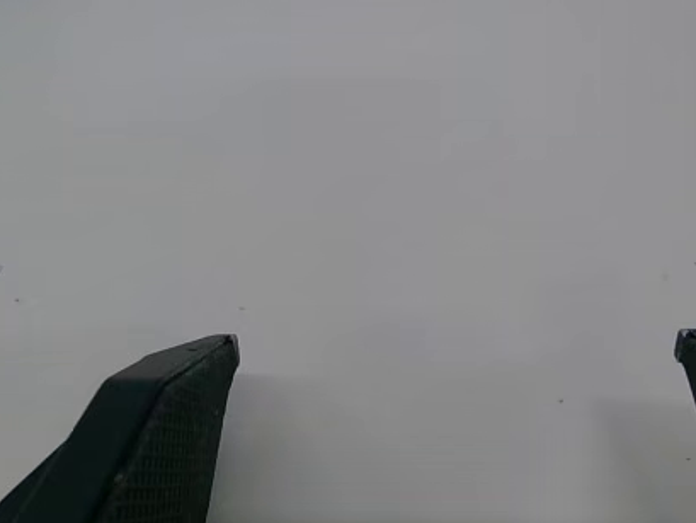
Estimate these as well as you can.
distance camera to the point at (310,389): 12 centimetres
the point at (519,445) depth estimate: 11 centimetres
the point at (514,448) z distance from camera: 11 centimetres
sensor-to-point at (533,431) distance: 12 centimetres
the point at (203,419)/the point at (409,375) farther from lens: the point at (409,375)
